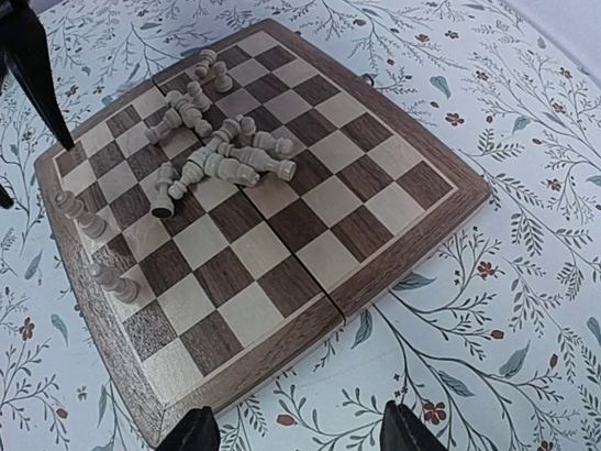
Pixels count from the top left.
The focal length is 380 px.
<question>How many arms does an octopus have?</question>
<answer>An octopus has eight arms.</answer>
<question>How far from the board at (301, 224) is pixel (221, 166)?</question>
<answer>6.8 centimeters</answer>
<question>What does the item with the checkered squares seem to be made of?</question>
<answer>It seems to be made of wood, or something with a wood-look finish.</answer>
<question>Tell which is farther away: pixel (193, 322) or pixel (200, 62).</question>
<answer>pixel (200, 62)</answer>
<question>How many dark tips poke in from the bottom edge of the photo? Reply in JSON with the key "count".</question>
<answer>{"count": 2}</answer>
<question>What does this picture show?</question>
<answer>A checkered chessboard with a heap of pale chess pieces lies on a surface covered in a leafy floral pattern, with dark gripper parts at the edges of the view.</answer>
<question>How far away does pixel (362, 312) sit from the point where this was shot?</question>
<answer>23.9 centimeters</answer>
